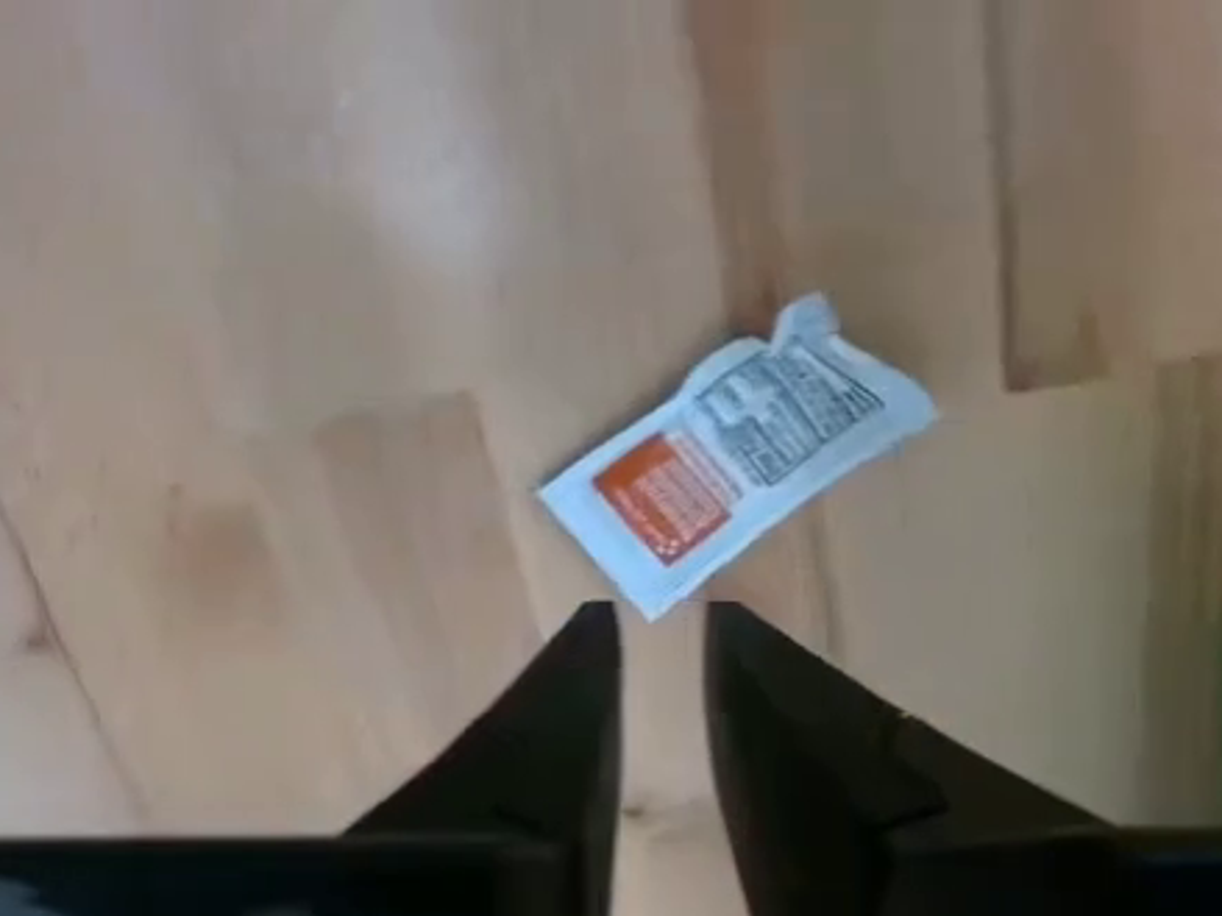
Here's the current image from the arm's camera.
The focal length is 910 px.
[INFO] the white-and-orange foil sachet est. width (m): 0.03
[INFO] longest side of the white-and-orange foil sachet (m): 0.06
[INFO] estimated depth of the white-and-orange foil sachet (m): 0.16
